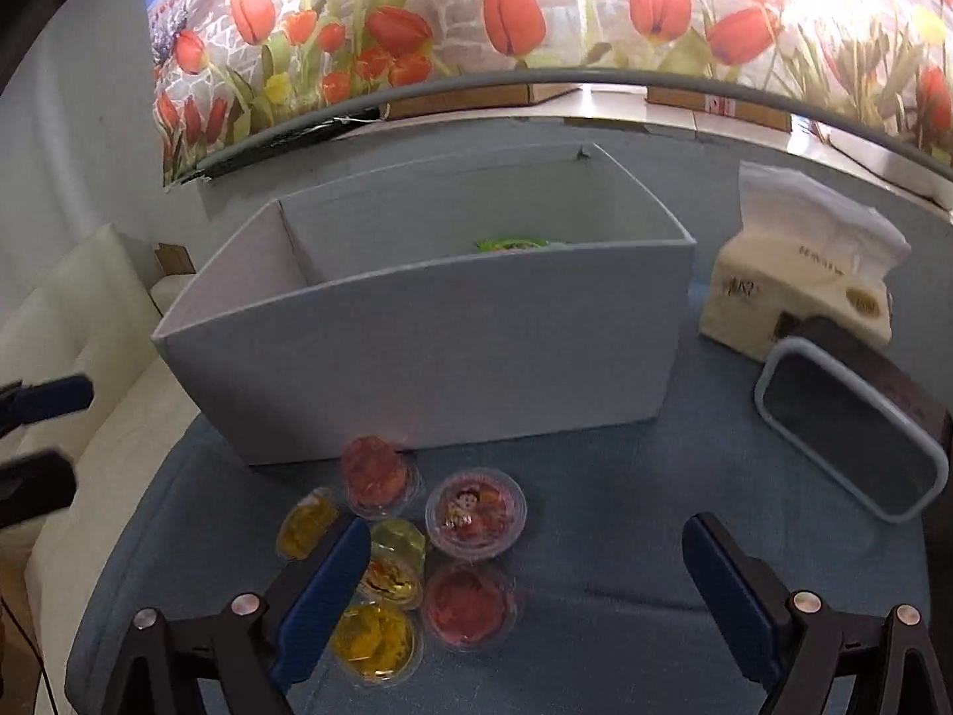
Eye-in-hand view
Which one is closer up, the red cup @ (467,606) or the cartoon lid @ (475,510)?

red cup

Can the hand, opened 2.9 cm, get around the cartoon lid @ (475,510)? Return a boolean.

false

depth from camera for the big white box @ (424,358)
[cm] Leave out the unit.

19.0

Estimate the true distance between the tissue pack @ (802,278) and the cartoon lid @ (475,510). [cm] Leave out the unit.

24.5

What's the distance to the gray tray @ (855,437) from the camera position? [cm] Leave out the unit.

17.5

what is distance of the yellow cup @ (375,643) to the camera
[cm] Leave out the unit.

15.4

